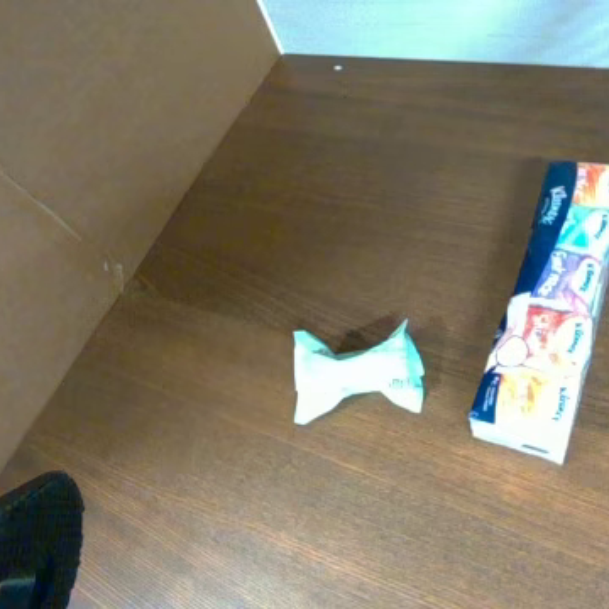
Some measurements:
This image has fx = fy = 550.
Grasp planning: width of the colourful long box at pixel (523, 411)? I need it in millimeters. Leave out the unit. 67
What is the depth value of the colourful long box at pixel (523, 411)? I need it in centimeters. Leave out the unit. 40.6
